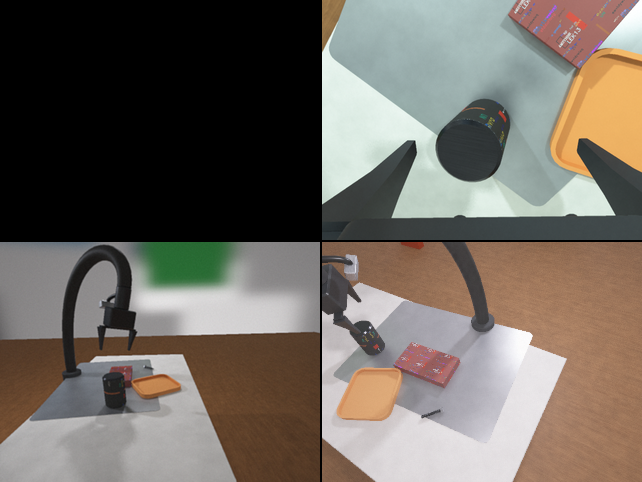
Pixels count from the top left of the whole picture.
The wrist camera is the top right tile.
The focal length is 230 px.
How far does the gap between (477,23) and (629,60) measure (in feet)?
0.645

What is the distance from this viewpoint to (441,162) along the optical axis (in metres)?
0.254

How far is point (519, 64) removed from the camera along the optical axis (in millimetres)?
312

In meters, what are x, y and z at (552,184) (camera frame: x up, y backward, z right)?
(-0.099, -0.355, 0.108)

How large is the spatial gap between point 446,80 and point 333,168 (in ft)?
0.963

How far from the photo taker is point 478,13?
0.996 feet

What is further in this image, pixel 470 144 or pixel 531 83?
pixel 531 83

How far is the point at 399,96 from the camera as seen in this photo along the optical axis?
0.363 m

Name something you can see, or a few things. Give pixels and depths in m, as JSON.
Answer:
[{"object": "can", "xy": [474, 141], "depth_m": 0.238}, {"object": "tray", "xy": [602, 111], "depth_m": 0.306}]

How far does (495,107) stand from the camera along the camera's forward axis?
30.2 centimetres

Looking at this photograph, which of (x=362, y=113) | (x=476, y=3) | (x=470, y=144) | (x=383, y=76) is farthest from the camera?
(x=362, y=113)

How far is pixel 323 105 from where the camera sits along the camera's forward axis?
400mm

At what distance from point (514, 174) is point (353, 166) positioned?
296mm

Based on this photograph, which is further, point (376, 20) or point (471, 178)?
point (376, 20)

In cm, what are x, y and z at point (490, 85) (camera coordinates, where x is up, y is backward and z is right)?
(4.9, -32.9, 1.2)

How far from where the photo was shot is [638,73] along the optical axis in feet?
0.932

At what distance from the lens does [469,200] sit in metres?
0.397

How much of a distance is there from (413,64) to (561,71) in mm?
212
